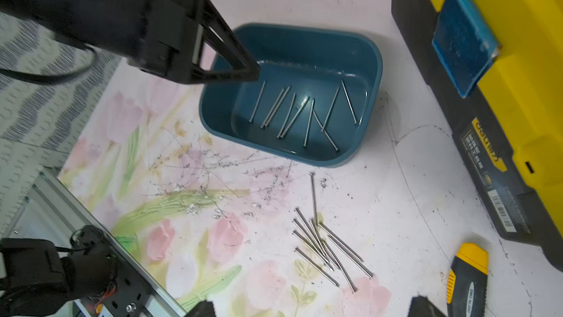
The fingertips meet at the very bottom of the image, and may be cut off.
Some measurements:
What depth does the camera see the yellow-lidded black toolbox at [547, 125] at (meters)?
0.140
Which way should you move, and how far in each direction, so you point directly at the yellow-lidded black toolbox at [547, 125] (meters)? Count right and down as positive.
[0.143, -0.053]
